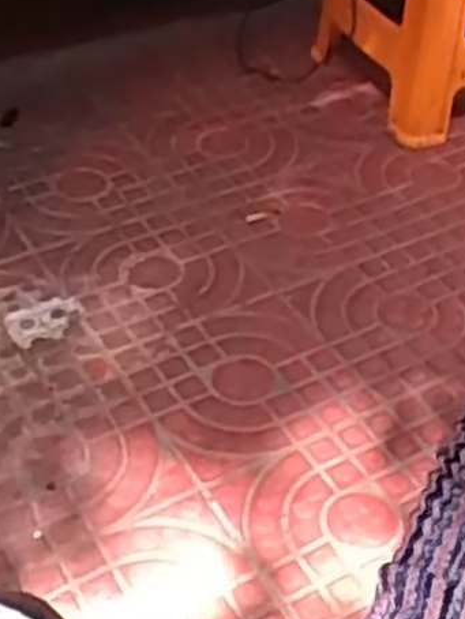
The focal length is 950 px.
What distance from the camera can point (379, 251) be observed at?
1.476 m

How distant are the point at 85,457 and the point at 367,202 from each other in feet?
2.415

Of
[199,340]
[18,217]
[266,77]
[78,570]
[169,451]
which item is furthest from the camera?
[266,77]

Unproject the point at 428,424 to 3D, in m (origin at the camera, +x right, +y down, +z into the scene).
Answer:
(0.241, 0.142, 1.153)

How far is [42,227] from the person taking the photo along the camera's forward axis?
1.534m

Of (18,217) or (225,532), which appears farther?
(18,217)

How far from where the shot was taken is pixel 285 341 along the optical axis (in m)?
1.286

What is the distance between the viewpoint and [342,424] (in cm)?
115.1

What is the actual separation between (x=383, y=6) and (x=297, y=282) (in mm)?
1012

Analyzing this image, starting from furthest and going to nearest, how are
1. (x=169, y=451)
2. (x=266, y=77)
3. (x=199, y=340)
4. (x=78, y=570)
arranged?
(x=266, y=77)
(x=199, y=340)
(x=169, y=451)
(x=78, y=570)

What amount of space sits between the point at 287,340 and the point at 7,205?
0.591 metres

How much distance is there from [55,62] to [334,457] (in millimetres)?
1341

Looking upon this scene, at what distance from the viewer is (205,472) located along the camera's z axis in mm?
1089

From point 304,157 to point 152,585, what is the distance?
973mm

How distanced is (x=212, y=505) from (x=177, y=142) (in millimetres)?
877

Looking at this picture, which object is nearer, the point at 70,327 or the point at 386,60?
the point at 70,327

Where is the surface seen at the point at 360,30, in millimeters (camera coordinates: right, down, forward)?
(275, -596, 2045)

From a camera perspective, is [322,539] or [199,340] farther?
[199,340]

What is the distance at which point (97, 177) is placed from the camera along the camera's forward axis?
5.510 ft

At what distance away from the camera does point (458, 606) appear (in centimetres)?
34.6

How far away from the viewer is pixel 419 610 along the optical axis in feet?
1.143

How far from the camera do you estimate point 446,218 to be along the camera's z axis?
1535 mm

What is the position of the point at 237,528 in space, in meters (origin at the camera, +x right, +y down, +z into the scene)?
(0.006, 0.238, 1.027)
